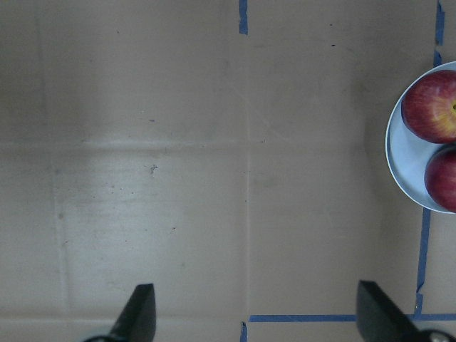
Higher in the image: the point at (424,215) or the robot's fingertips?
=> the point at (424,215)
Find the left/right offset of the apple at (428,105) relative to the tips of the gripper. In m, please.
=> right 0.192
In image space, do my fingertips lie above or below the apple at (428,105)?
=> below
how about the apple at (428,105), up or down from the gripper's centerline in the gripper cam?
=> up
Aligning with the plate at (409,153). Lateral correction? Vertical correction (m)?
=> right 0.208 / up 0.055
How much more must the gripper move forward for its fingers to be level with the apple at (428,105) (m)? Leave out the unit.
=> 0.195
